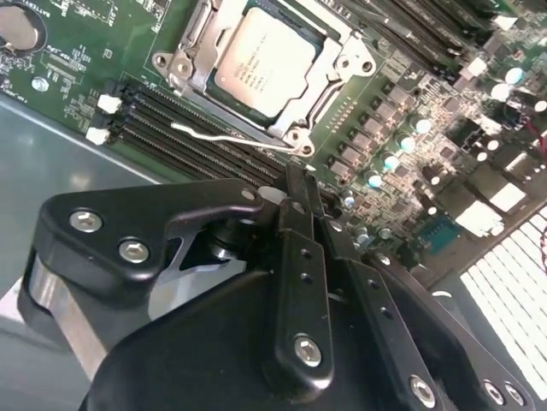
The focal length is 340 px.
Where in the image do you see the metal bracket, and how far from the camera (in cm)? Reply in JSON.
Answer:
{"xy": [352, 62], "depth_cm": 17.6}

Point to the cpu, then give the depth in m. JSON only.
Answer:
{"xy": [263, 62], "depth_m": 0.173}

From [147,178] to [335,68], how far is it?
127mm

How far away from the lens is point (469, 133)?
190 mm

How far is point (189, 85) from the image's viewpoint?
184mm

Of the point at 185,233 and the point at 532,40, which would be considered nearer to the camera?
the point at 185,233

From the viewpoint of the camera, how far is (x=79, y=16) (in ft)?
0.557

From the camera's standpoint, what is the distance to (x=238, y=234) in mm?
109

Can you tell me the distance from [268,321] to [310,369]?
0.014 m

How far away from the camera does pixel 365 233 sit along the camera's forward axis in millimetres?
233

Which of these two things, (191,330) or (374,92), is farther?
(374,92)

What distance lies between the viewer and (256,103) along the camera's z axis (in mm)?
184

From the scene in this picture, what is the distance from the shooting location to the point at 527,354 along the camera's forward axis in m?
0.157

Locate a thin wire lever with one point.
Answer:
(224,138)

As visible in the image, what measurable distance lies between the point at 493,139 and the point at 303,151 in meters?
0.108

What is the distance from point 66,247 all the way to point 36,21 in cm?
16.4

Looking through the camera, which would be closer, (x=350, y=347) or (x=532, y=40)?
(x=350, y=347)

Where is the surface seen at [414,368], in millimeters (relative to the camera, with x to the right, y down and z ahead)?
(29, 34, 69)

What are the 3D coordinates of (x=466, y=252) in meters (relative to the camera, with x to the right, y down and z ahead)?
(0.122, 0.031, 0.212)

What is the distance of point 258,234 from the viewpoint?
113mm
